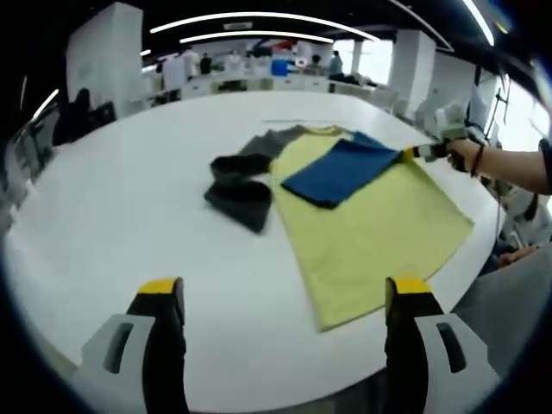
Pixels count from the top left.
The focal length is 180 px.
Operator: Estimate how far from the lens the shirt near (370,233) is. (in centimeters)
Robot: 21.3 centimeters
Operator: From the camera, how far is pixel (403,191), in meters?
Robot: 0.284 meters
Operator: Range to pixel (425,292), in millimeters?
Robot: 69 millimeters
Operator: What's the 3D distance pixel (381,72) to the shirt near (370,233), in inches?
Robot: 217.3 inches
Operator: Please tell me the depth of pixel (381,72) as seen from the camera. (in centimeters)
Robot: 349.5 centimeters
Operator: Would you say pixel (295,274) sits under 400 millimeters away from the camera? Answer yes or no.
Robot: yes
